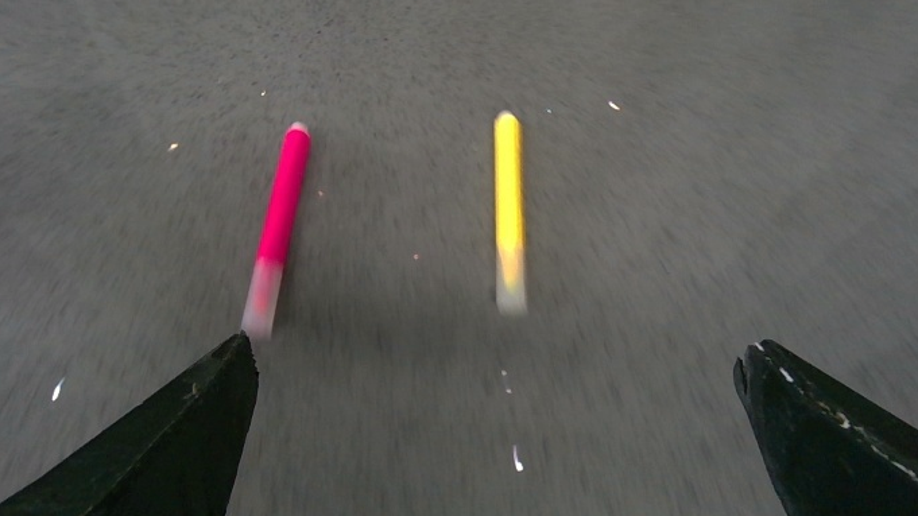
Give the distance from the end effector fingertips to the pink pen. (Unit: cm) Leave out the unit.
Answer:
31.4
If the end effector travels 56 centimetres straight along where it's pointed, does it stop short of the yellow marker?
Answer:
no
